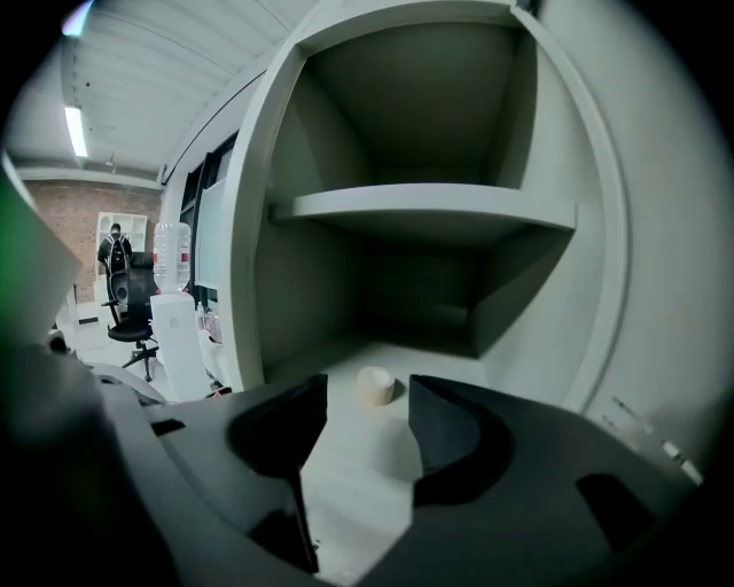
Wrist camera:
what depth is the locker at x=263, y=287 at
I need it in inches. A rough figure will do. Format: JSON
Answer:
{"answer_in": 7}
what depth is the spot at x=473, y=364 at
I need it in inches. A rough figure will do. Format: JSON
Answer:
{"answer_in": 10}
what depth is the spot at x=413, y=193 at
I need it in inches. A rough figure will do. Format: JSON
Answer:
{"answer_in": 5}
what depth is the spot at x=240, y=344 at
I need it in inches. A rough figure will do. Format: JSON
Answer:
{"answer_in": 5}
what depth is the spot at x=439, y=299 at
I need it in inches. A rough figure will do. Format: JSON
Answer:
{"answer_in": 18}
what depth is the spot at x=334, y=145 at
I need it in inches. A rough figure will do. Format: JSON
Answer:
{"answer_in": 10}
